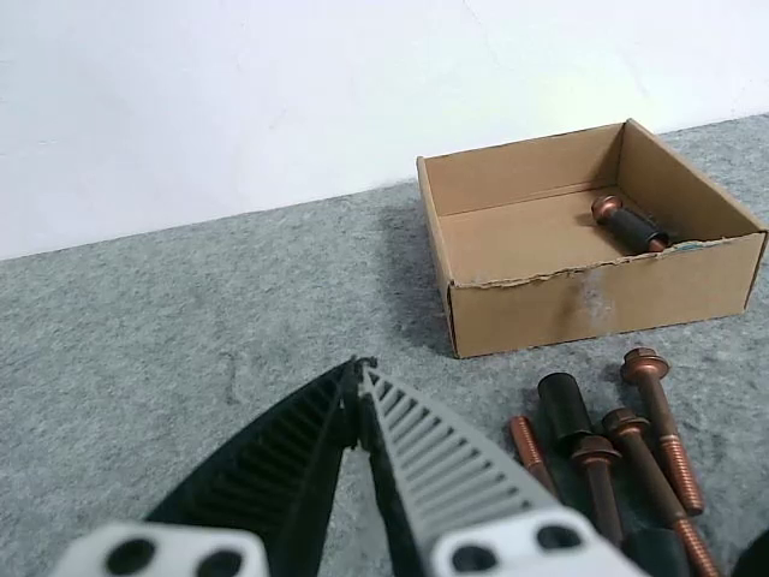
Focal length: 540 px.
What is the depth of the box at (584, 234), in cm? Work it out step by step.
Actual size: about 15.3 cm
Endpoints: (435, 262), (741, 206)
Size in pixels = sqrt((741 - 435)^2 + (262 - 206)^2) = 311 px
Depth = focal length * actual size / size in pixels = 540 * 15.3 / 311 = 26.6 cm
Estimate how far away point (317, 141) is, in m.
0.44
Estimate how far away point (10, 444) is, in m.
0.29
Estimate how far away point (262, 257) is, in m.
0.41
